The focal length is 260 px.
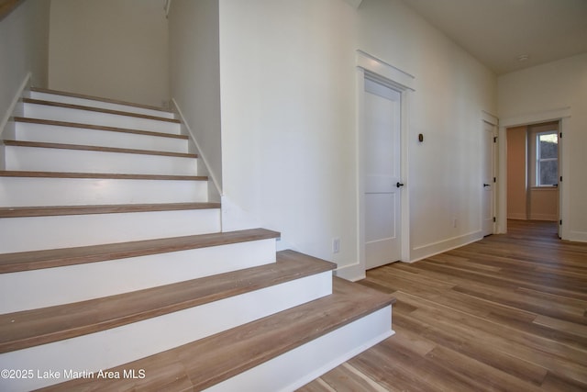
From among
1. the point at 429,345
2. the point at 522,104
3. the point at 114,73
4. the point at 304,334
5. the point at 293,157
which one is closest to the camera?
the point at 304,334

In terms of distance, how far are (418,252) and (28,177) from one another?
3.31m

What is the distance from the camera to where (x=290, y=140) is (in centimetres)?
188

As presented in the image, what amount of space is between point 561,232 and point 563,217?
253 mm

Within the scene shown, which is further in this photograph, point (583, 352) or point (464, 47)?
point (464, 47)

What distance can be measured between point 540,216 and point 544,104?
3.58 m

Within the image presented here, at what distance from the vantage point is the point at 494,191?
182 inches

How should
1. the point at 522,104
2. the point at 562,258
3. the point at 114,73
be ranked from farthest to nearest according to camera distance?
the point at 522,104 → the point at 114,73 → the point at 562,258

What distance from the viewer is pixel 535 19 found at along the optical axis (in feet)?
10.1

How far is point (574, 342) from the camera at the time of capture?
135 cm

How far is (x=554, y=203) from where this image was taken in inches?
241

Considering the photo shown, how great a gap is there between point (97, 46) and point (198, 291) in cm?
401

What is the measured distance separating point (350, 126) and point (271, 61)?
2.83 ft

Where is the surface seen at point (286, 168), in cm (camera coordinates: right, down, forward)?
(-5, -20, 186)

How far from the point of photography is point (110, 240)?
1244 millimetres

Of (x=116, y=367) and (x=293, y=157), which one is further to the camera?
(x=293, y=157)

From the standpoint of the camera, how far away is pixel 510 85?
455cm

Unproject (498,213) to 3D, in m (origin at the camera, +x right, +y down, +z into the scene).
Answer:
(3.71, 0.32, 4.64)

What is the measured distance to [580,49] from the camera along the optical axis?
12.3ft

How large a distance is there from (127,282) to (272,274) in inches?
24.9

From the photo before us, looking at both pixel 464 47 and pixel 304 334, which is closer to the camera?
pixel 304 334

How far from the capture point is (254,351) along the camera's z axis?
985 mm

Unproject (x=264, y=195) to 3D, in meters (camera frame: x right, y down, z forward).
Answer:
(-0.20, -0.01, 1.76)
